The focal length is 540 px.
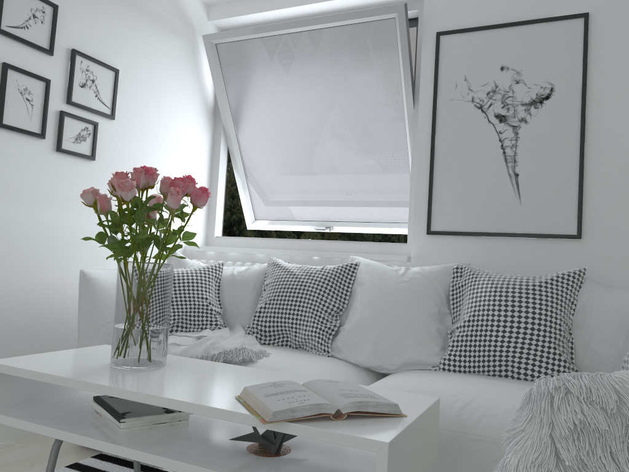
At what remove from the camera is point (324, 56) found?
10.4 feet

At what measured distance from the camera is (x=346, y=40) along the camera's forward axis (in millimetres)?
3070

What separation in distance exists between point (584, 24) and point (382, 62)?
1.01 metres

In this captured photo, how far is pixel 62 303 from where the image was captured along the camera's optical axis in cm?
260

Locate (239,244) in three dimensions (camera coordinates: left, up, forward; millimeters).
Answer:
(481, -53, 3485)

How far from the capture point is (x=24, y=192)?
2.40 meters

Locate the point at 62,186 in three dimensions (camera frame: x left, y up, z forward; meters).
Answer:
(1.19, 0.23, 2.58)

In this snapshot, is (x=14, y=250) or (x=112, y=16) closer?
(x=14, y=250)

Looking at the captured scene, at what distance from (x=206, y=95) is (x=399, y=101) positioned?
1281 millimetres

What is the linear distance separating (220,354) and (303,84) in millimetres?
1826

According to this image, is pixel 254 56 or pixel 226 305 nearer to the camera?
pixel 226 305

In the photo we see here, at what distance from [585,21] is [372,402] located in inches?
88.7

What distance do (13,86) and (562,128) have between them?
248cm

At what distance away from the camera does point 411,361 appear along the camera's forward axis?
2.20m

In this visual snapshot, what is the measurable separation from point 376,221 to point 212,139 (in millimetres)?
1214

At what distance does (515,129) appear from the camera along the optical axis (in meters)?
2.67

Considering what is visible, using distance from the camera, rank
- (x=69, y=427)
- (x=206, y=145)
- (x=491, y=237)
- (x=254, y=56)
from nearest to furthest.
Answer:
(x=69, y=427) → (x=491, y=237) → (x=254, y=56) → (x=206, y=145)

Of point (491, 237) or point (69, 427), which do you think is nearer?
point (69, 427)

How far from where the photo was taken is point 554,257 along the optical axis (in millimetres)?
2563

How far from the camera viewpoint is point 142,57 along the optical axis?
9.91 ft

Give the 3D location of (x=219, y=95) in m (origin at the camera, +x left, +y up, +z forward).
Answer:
(0.61, 0.91, 3.53)

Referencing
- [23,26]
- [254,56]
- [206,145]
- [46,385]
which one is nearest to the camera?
[46,385]

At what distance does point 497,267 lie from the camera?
267 cm
